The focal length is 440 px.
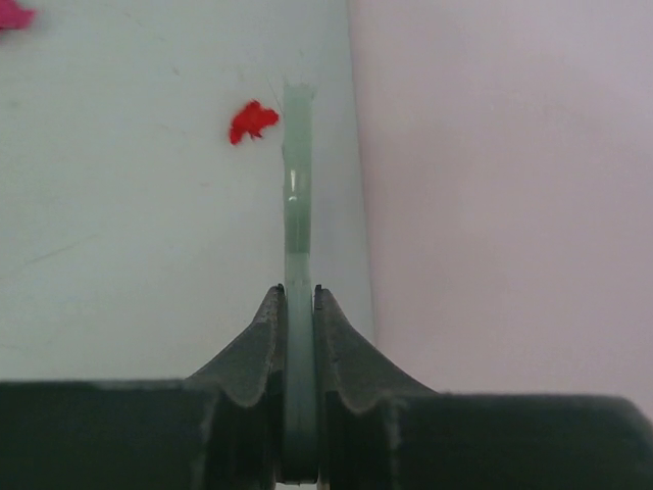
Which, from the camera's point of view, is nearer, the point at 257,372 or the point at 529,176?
the point at 257,372

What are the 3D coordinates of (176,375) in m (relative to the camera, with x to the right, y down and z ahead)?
(-0.146, 0.126, 0.419)

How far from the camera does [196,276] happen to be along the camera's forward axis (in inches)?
16.73

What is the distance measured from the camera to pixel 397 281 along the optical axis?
0.601m

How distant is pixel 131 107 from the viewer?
363 millimetres

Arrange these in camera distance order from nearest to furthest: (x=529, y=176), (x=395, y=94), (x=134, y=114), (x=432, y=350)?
(x=134, y=114) → (x=529, y=176) → (x=395, y=94) → (x=432, y=350)

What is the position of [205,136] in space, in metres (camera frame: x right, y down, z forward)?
(-0.116, -0.104, 0.417)

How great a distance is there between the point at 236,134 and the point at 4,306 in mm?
252

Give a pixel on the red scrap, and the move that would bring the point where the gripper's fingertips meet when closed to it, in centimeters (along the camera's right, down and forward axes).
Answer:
[252, 120], offset (-6.8, -14.5, 30.2)

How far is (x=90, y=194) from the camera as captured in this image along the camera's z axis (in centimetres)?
34.7

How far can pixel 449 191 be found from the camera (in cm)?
51.6

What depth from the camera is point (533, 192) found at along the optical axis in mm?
451

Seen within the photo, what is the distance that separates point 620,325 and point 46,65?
1.771 ft

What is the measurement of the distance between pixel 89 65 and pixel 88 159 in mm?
73

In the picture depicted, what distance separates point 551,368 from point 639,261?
14.6 centimetres

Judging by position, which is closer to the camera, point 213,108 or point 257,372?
point 257,372

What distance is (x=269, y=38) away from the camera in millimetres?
461

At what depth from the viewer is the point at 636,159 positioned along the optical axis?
385 millimetres

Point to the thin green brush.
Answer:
(297, 203)
